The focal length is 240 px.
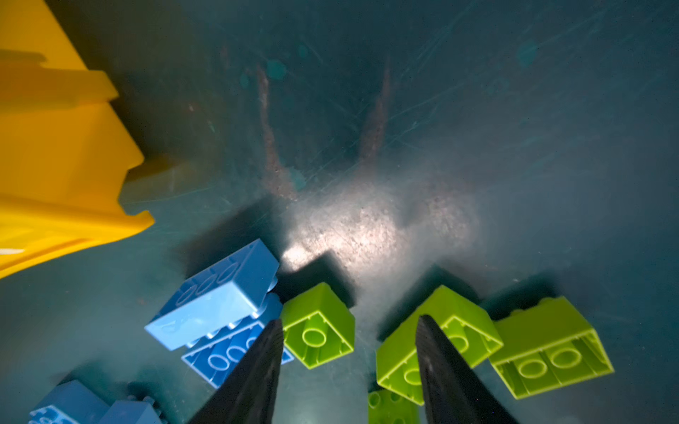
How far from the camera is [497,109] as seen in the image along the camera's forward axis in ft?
0.324

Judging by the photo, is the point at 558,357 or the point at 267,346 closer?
the point at 267,346

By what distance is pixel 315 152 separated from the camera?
112mm

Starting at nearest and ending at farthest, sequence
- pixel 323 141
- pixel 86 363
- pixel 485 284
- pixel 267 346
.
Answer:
pixel 267 346 < pixel 323 141 < pixel 485 284 < pixel 86 363

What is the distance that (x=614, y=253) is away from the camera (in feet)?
0.391

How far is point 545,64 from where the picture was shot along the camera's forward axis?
0.091 metres

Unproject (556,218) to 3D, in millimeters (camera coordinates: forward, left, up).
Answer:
(115, -104, -10)

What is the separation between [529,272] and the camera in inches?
5.02

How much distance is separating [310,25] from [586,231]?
0.154 m

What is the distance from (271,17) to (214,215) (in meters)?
0.094

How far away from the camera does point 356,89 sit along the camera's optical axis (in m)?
0.100

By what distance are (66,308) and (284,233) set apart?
0.179 m

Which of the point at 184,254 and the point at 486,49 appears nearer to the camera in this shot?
the point at 486,49

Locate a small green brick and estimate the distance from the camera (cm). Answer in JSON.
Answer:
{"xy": [317, 327], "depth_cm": 12.4}

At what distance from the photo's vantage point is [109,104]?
106mm

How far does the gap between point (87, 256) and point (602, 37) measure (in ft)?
0.908

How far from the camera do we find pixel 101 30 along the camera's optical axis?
0.100 m

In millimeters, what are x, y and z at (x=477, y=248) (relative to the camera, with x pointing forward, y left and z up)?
(124, -71, -25)
